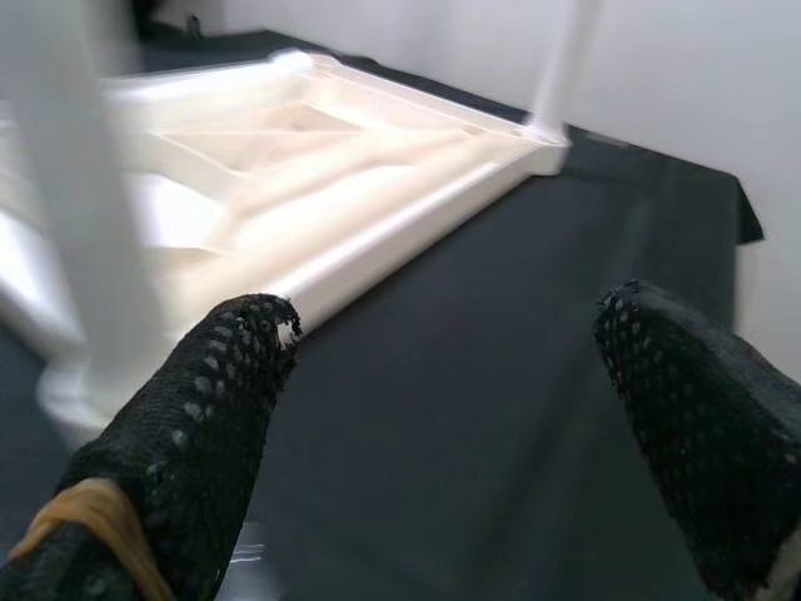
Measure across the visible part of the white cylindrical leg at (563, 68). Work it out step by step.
Physical span ≈ 3.9 cm
Endpoints: (546, 64), (580, 73)
Span in pixels = √((580 − 546)² + (73 − 64)²) = 35 px
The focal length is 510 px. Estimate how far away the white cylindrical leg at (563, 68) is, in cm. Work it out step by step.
Depth = focal length × physical span ÷ span in pixels = 510 × 3.9 ÷ 35 = 56.8 cm
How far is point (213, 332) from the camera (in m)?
0.076
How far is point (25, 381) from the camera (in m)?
0.237
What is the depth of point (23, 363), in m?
0.244
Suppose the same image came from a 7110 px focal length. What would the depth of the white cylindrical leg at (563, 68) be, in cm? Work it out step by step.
Depth = focal length × physical span ÷ span in pixels = 7110 × 3.9 ÷ 35 = 792.3 cm
